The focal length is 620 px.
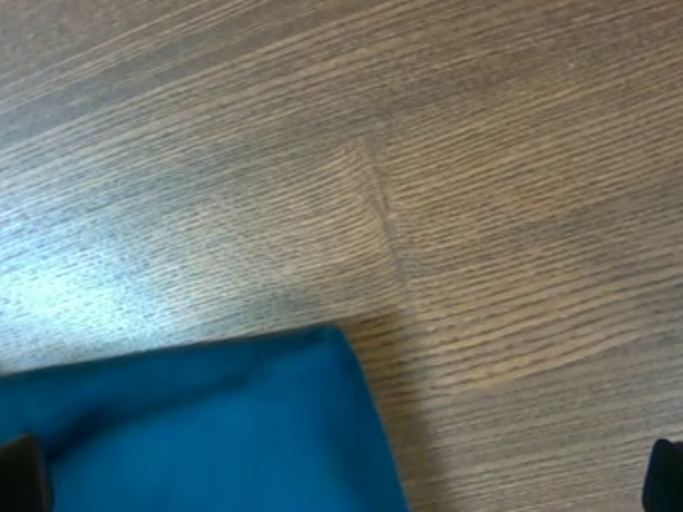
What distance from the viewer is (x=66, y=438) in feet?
0.855

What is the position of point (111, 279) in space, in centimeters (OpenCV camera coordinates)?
(-9.3, 1.0, 25.5)

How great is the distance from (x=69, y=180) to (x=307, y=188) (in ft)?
0.329

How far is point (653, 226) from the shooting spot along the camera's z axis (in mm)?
209

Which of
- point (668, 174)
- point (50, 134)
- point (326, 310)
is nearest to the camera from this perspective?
point (668, 174)

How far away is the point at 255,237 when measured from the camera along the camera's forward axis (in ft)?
0.788

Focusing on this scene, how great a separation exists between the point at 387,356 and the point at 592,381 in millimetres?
73

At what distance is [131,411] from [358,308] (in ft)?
0.338

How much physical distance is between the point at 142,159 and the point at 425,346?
0.133m

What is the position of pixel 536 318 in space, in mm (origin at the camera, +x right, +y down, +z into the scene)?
(70, 22, 219)

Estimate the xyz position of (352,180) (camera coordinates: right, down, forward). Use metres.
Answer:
(0.004, -0.028, 0.230)

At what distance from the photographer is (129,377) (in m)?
0.252

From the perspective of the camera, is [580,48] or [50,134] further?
[50,134]

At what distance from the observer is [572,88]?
0.211 m

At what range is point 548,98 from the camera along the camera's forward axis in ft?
0.699

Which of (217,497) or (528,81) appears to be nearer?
(528,81)

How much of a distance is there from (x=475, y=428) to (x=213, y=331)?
10.7 cm

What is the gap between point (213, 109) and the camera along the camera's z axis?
0.240 meters

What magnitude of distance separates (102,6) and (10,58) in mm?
46

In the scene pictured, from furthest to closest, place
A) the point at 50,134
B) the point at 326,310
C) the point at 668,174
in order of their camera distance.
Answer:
1. the point at 50,134
2. the point at 326,310
3. the point at 668,174

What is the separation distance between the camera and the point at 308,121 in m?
0.232

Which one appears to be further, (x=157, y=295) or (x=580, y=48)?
(x=157, y=295)

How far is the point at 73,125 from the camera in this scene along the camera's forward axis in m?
0.254
